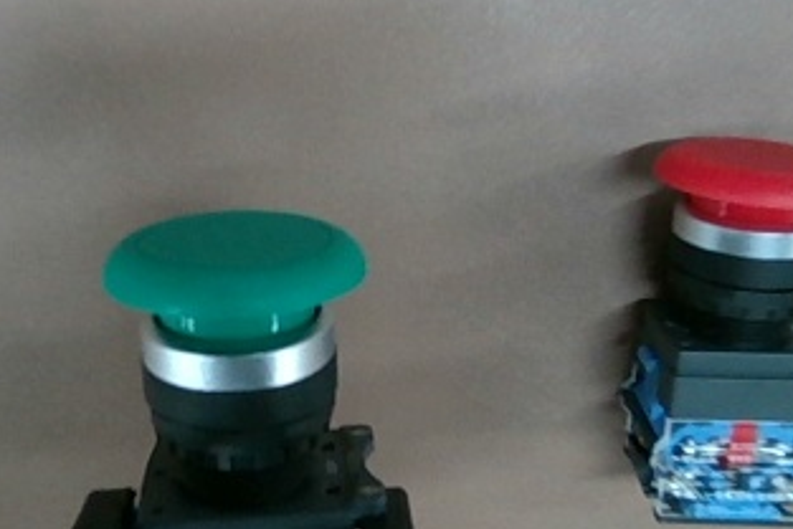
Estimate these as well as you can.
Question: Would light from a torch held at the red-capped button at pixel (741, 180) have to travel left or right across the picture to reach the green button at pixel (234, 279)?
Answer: Left.

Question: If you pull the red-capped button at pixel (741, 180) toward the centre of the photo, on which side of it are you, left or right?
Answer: Left.

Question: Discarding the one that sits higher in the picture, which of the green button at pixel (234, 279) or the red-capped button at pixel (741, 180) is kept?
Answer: The green button.

